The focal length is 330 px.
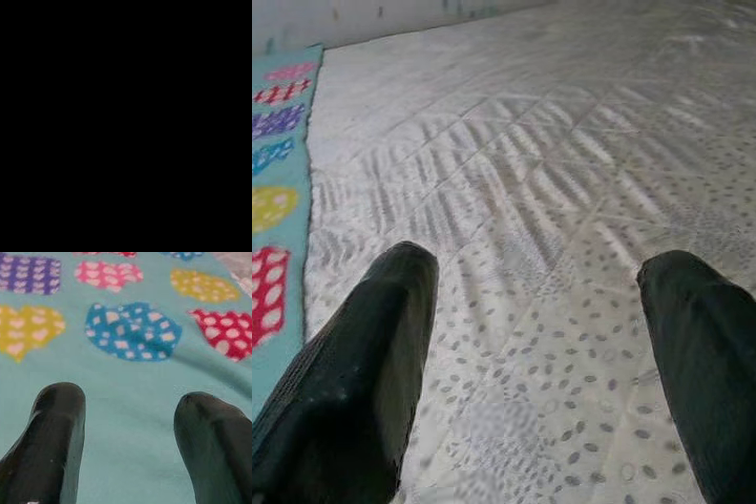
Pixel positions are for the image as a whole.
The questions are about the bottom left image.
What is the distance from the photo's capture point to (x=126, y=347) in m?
0.44

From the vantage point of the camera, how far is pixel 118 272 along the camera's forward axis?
2.000 ft

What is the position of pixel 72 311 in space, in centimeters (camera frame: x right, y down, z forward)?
(-8.0, -9.9, 48.5)

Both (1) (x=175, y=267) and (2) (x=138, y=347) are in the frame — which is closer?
(2) (x=138, y=347)

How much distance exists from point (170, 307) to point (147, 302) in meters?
0.04

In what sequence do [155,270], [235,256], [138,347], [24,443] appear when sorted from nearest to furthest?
[24,443], [138,347], [155,270], [235,256]

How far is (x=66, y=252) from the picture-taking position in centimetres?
65.1

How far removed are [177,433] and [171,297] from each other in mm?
486

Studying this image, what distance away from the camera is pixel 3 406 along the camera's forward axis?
0.33m

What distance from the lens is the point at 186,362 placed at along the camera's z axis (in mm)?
424

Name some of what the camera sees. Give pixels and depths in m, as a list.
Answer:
- towel (125, 343): 0.440 m

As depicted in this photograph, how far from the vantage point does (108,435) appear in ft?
1.05

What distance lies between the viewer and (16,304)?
47.7 centimetres

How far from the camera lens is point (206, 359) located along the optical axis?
16.77 inches

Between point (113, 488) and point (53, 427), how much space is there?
0.22 meters

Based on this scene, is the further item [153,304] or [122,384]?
[153,304]

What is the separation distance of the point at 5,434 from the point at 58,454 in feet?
0.85

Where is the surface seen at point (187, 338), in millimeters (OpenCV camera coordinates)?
(84, -54, 454)
